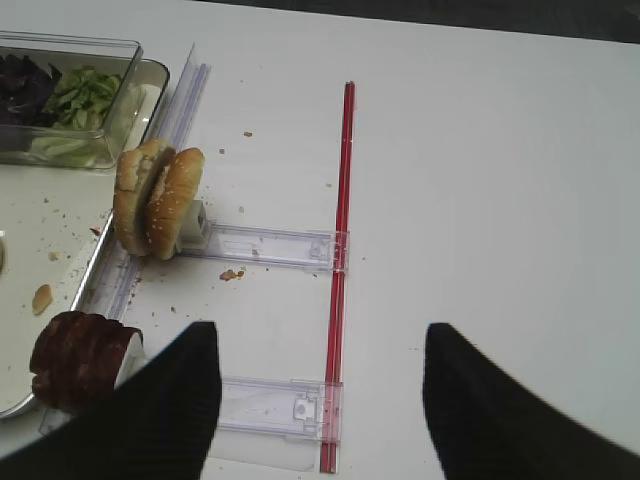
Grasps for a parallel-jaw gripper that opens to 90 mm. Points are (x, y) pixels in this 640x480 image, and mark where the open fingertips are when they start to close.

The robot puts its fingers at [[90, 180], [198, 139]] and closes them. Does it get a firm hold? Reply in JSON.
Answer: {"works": false, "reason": "slips"}

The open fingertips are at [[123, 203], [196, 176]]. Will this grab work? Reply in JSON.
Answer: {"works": false, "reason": "too_narrow"}

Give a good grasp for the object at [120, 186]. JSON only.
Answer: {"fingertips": [[112, 184], [216, 200]]}

